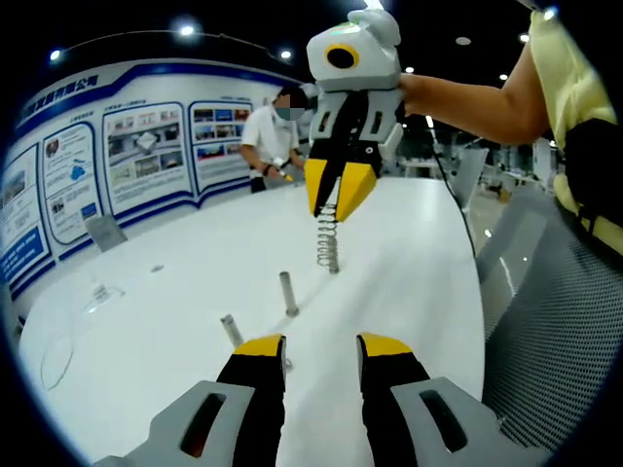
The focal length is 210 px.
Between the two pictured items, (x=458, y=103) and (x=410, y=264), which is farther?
(x=410, y=264)

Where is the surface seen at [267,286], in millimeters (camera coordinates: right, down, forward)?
(-76, 73, 304)

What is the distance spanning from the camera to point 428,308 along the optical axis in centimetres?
21.9

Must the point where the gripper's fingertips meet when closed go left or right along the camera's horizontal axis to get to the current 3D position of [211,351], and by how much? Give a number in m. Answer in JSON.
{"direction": "left", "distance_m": 0.122}

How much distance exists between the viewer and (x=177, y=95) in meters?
1.420

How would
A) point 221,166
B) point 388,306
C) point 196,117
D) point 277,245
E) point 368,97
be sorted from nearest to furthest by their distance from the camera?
point 368,97 → point 388,306 → point 277,245 → point 196,117 → point 221,166

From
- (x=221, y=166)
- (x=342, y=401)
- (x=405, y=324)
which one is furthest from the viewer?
(x=221, y=166)

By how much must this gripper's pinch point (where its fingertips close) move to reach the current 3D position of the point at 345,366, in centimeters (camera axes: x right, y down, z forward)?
(2.3, 6.1, 5.1)

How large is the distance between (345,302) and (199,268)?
1.004 feet

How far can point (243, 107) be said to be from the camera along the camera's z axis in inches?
85.98

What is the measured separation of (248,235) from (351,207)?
0.426 meters

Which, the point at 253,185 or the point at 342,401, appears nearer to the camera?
the point at 342,401

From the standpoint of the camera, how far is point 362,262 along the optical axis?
1.142ft

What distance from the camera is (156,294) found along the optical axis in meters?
0.287

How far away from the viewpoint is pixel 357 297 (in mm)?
262

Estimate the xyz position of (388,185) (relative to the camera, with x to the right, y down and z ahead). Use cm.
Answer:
(41.8, -31.1, 111.8)

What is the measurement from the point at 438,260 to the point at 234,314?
340mm

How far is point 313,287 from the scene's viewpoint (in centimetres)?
29.3

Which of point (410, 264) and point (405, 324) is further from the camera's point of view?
point (410, 264)

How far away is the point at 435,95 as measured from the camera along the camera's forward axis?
0.575ft

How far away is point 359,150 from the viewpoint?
0.148m

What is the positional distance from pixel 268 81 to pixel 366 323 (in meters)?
3.339

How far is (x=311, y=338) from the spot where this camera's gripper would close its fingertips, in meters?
0.102

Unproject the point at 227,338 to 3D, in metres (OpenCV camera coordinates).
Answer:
(-0.105, 0.117, 0.207)

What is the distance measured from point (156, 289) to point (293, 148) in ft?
4.616

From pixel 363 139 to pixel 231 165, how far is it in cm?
252.3

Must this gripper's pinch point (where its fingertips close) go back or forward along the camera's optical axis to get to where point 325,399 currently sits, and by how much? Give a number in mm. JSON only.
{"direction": "forward", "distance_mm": 20}
